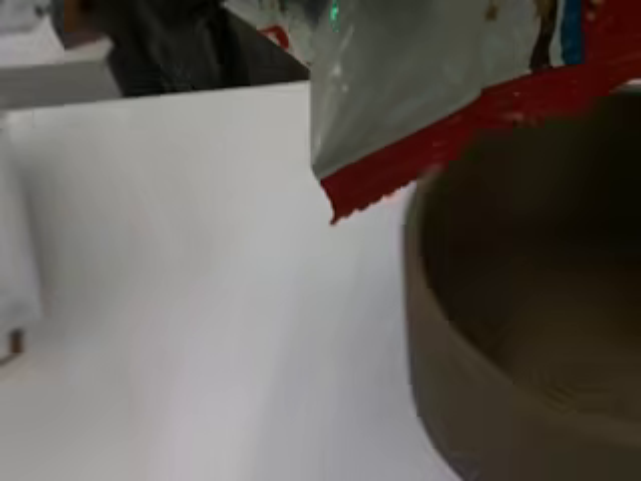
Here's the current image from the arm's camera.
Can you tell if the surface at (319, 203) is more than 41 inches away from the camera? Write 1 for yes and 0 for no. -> 0
